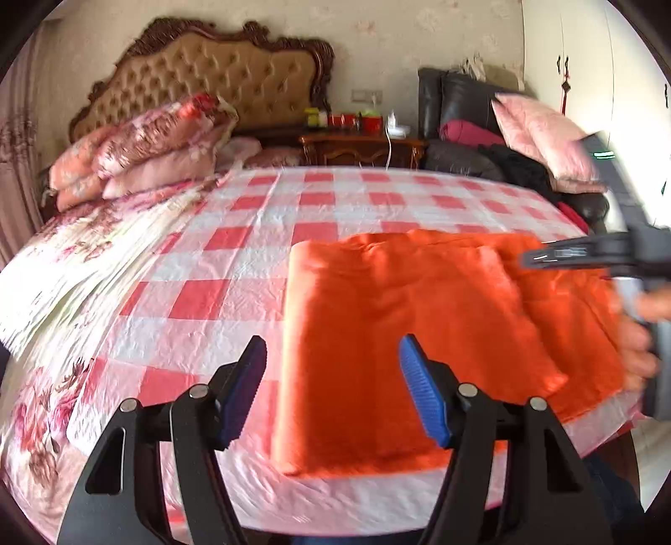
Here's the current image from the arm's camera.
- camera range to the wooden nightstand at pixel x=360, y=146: 1036 millimetres.
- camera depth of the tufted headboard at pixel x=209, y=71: 993 millimetres.
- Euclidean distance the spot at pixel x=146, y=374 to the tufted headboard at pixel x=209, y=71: 1601 millimetres.
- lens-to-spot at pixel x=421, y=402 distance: 84 millimetres.
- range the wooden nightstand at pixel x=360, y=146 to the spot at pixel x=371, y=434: 1126 millimetres.
